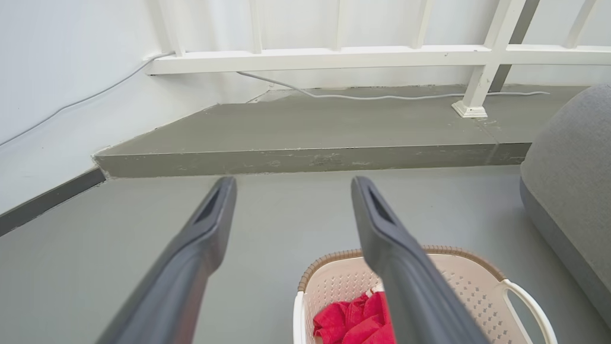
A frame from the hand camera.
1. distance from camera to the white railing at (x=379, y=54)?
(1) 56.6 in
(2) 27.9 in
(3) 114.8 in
2
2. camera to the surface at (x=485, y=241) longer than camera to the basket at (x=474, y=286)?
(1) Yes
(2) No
1
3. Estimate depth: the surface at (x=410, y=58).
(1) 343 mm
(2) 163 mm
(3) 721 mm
3
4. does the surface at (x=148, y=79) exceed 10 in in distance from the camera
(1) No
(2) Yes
2
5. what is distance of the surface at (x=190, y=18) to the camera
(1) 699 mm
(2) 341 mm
1
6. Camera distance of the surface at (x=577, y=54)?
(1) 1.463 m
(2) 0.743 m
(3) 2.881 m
2
